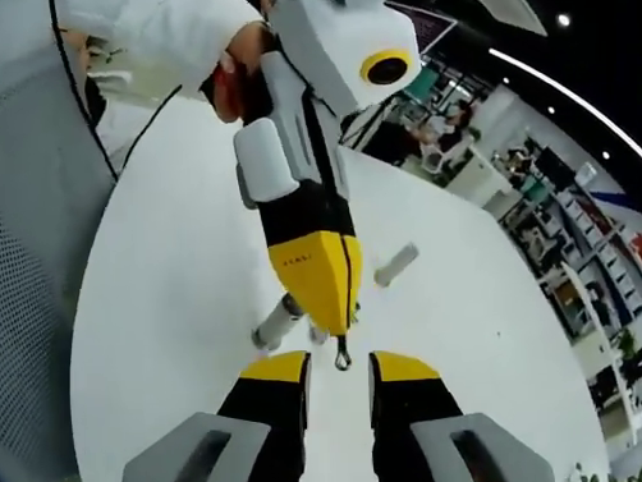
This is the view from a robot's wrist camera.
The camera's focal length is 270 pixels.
Which is the more faraway one, point x=423, y=78 or point x=218, y=326?
point x=423, y=78

How far into the scene is point x=548, y=220, counting from the camera? Round it. Spell it out.
twelve feet

Tell me which of point x=324, y=343 and point x=501, y=102 is more distant from the lens.
point x=501, y=102

Point x=183, y=385 and point x=481, y=118: which one is nearer to the camera?
point x=183, y=385

Tell me the distance between point x=548, y=220 and point x=501, y=102. Round it. Spell it out.
eight feet

dist point x=324, y=343 to point x=481, y=118? Round it. Spell it out.
twenty feet

